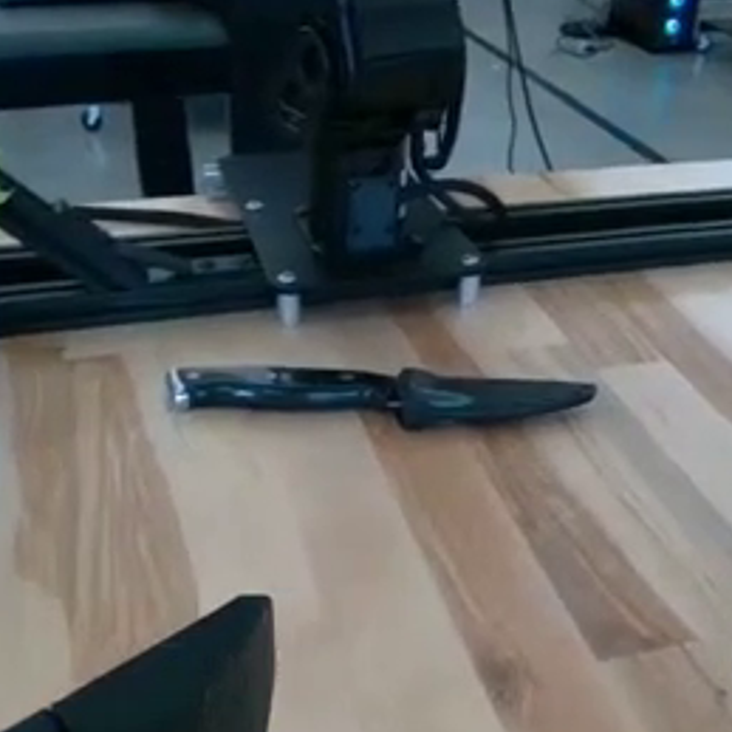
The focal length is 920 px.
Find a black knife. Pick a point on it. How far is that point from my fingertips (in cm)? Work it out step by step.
Where the fingertips would meet: at (512, 637), depth ≈ 10.9 cm
Black knife: at (431, 402), depth ≈ 42.8 cm
Ahead = object depth - fingertip depth = 42.8 - 10.9 = 31.9 cm
Right of the fingertips ≈ -0.7 cm
Down from the fingertips ≈ -5.5 cm
Total distance = √(ahead² + right² + down²) = √(31.9² + (-0.7)² + (-5.5)²) = 32.4 cm
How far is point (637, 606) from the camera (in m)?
0.347
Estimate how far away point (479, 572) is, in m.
0.359
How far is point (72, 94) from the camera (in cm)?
78.1
